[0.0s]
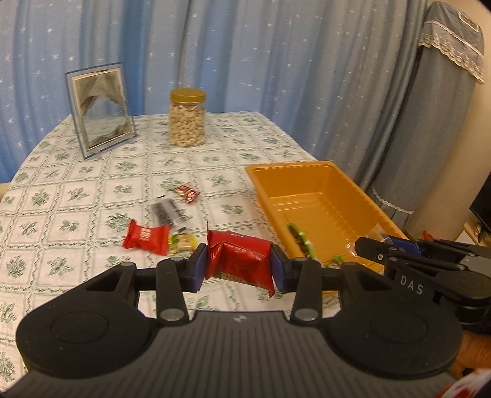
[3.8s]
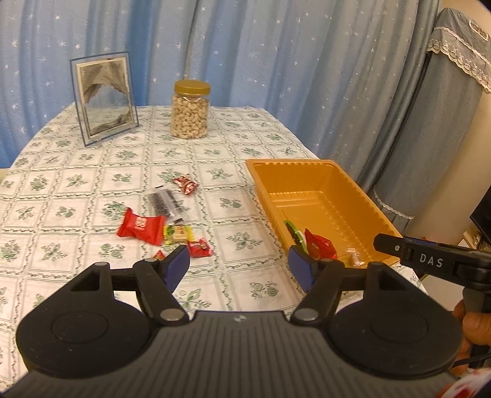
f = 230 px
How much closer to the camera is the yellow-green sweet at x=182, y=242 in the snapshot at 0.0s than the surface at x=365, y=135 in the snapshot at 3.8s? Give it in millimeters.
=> 853
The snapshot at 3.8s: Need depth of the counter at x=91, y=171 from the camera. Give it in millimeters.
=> 398
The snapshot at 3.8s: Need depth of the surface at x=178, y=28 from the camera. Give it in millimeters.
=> 590
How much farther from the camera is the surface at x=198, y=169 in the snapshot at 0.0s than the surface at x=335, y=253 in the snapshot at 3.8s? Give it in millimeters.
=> 188
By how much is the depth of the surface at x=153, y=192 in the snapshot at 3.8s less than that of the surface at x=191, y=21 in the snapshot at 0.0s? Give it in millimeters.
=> 229
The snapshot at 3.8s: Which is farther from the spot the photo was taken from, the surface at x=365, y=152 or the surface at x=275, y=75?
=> surface at x=365, y=152
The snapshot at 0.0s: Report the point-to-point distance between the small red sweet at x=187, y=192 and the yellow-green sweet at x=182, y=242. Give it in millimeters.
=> 119
